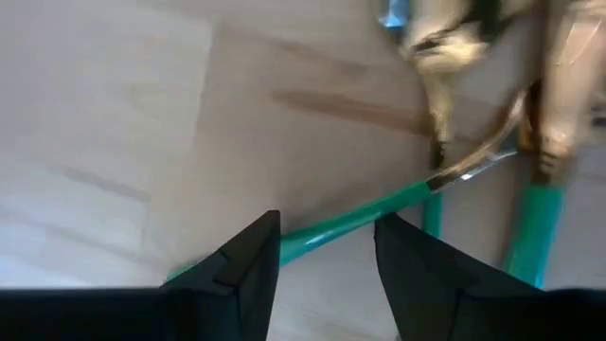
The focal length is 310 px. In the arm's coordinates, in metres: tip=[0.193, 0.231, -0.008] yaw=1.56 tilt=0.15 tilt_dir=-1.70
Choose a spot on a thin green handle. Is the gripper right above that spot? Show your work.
Thin green handle: at (360, 213)
Spot straight below the gripper: (330, 223)
Gap right in the picture ≈ 0.010 m
Gap up in the picture ≈ 0.008 m
Picture right, in the arm's axes = (cos(yaw), sin(yaw)) = (cos(1.56), sin(1.56)) = (0.011, 1.000)
Picture up, in the arm's axes = (-sin(yaw), cos(yaw)) = (-1.000, 0.011)
Move = gap right × picture right + gap up × picture up = 0.010 × (0.011, 1.000) + 0.008 × (-1.000, 0.011) = (-0.008, 0.010) m
Goal = tip + move = (0.193, 0.231) + (-0.008, 0.010) = (0.185, 0.241) m
Length of the move = √((-0.008)² + 0.010²) = 0.013 m
Lined up (within 0.02 m)? 0.013 < 0.02, so yes
